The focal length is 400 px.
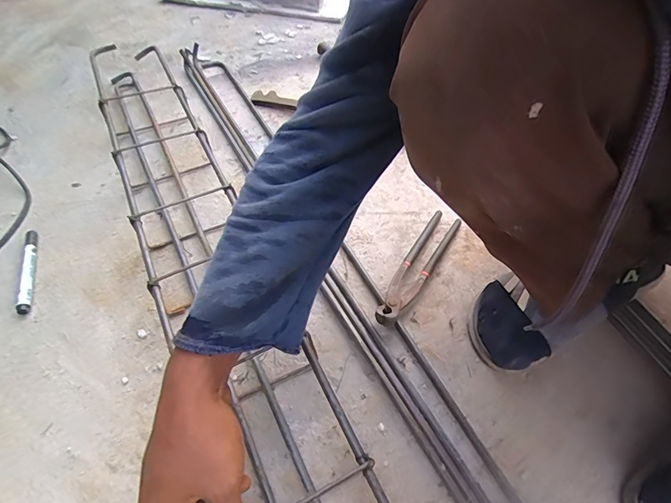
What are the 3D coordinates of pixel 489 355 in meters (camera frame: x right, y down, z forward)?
(0.182, 0.123, 0.462)

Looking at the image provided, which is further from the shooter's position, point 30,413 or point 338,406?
point 30,413

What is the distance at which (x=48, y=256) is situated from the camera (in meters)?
0.601

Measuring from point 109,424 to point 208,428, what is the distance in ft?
0.767

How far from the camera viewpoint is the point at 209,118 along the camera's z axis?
791mm

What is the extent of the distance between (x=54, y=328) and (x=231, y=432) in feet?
1.192

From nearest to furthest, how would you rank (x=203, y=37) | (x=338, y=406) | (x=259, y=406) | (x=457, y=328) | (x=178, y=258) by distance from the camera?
(x=338, y=406), (x=259, y=406), (x=457, y=328), (x=178, y=258), (x=203, y=37)

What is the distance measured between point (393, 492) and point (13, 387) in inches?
18.06

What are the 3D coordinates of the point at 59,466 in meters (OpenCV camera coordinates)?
(-0.289, 0.226, 0.429)

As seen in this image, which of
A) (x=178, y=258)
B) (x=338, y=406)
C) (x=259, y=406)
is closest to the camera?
(x=338, y=406)

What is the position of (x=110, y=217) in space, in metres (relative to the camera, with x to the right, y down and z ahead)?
(-0.359, -0.054, 0.649)

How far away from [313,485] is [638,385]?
1.281ft

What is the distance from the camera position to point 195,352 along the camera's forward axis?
304 mm

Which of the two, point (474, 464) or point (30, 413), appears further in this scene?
point (30, 413)

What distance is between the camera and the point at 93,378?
49.0 cm

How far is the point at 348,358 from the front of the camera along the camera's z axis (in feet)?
1.596

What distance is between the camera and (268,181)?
0.336 metres

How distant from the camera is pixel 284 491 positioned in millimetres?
401

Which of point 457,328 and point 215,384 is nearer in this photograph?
point 215,384

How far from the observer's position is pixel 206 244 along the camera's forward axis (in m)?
0.583

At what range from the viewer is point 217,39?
101.6 centimetres

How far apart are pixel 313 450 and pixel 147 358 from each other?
23.4 cm

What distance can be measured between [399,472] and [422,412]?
6.4cm
